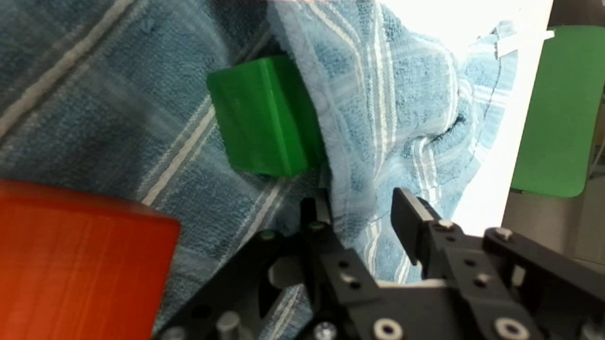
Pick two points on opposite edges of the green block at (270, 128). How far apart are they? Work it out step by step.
Physical size ≈ 4.9 cm
Edge pixels: (251, 61), (284, 176)
Size in the image = √((284 - 251)² + (176 - 61)²) = 120 px
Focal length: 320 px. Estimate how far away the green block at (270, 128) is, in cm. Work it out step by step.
Distance from the camera = focal length · physical size / size in the image = 320 · 4.9 / 120 = 13.1 cm
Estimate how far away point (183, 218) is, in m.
0.159
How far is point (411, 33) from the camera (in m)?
0.194
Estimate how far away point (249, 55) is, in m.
0.173
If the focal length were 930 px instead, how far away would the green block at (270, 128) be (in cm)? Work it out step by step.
Distance from the camera = focal length · physical size / size in the image = 930 · 4.9 / 120 = 38.0 cm
